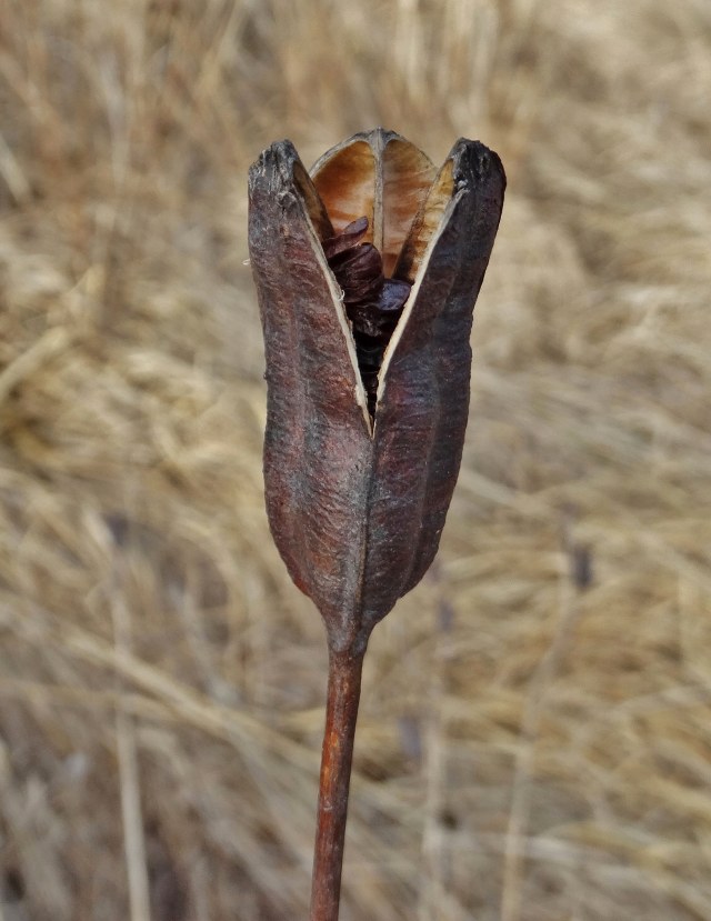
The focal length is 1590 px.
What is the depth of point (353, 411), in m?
0.131
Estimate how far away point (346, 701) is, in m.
0.135
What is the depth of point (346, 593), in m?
0.140
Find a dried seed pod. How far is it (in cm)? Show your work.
Location: (351, 382)
Edges: (347, 649), (378, 129)
Size in pixels = sqrt((378 - 347)^2 + (649 - 129)^2) = 521 px
Actual size ≈ 4.4 cm
Distance = focal length * actual size / size in pixels = 1590 * 4.4 / 521 = 13.4 cm
